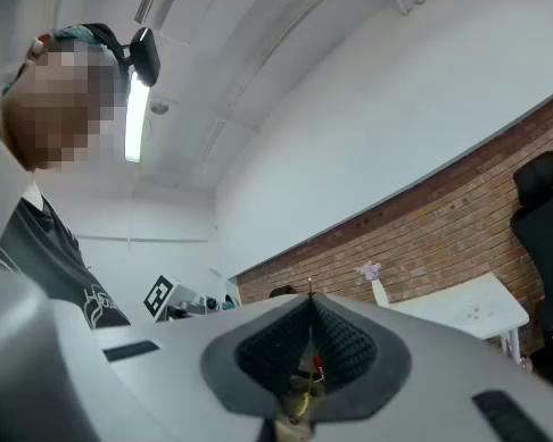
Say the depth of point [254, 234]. Point [254, 234] has a depth from the camera of 7.2 feet.
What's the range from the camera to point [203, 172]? From the viewpoint of this photo, point [203, 172] is 9.8 feet away.
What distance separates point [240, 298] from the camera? From the viewpoint of this photo, point [240, 298] is 9.2 feet away.
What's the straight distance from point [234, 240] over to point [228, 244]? A string stretched from point [234, 240] to point [228, 244] would measure 0.9 feet.
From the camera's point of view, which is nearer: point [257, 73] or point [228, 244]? Between point [257, 73] and point [228, 244], the lens is nearest to point [257, 73].
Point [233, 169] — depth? The image puts point [233, 169] at a depth of 9.5 feet.
